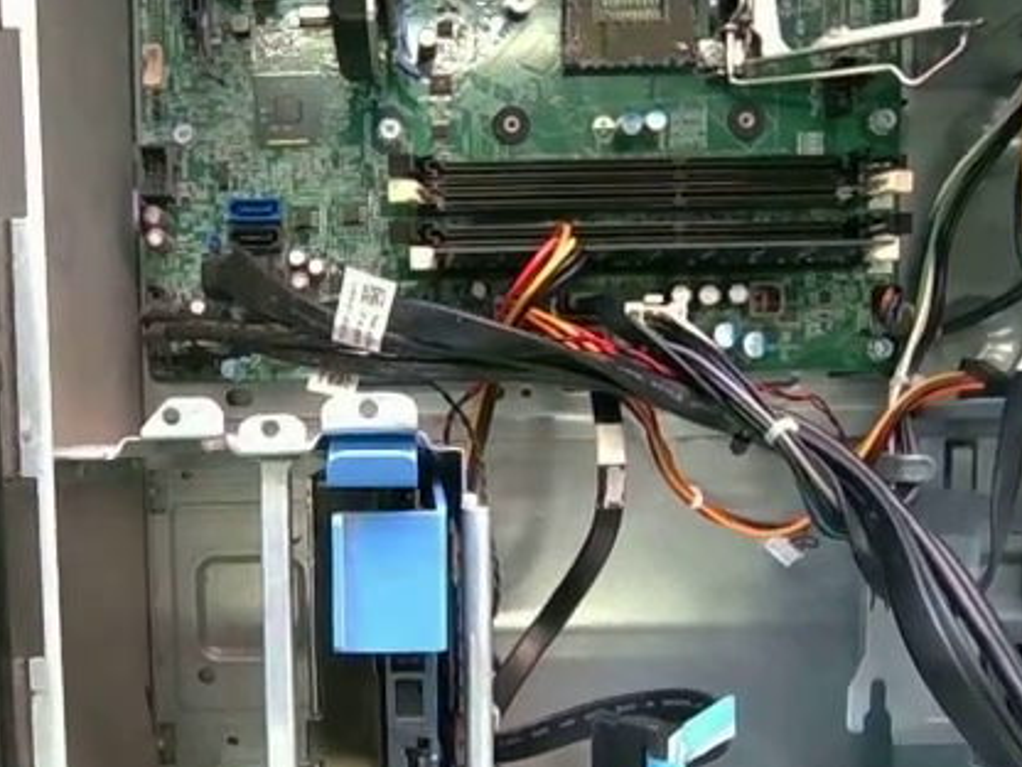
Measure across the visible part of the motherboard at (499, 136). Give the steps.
Actual span ≈ 24.2 cm
Opposite edges: (141, 136), (900, 136)
Span in pixels = 900 - 141 = 759 px
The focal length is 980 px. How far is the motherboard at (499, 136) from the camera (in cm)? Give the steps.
Distance = focal length * actual span / span in pixels = 980 * 24.2 / 759 = 31.2 cm
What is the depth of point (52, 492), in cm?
17.0
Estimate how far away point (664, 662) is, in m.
0.339
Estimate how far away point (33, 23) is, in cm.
16.4
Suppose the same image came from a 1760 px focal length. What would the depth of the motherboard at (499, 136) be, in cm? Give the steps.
Distance = focal length * actual span / span in pixels = 1760 * 24.2 / 759 = 56.1 cm
